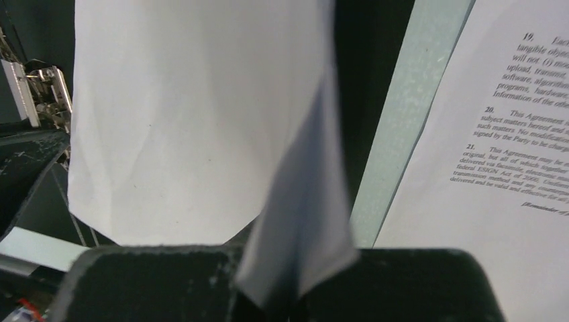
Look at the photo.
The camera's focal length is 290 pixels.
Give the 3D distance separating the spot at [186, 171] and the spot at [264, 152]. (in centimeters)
approximately 6.6 centimeters
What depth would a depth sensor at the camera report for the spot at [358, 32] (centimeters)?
approximately 14.2 centimeters
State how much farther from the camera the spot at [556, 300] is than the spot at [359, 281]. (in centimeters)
approximately 17.2 centimeters
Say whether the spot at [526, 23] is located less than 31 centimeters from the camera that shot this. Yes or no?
yes
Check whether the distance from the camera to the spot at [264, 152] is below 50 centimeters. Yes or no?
yes
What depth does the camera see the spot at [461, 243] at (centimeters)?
approximately 19.5 centimeters
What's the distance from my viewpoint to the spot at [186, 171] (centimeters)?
approximately 21.5 centimeters
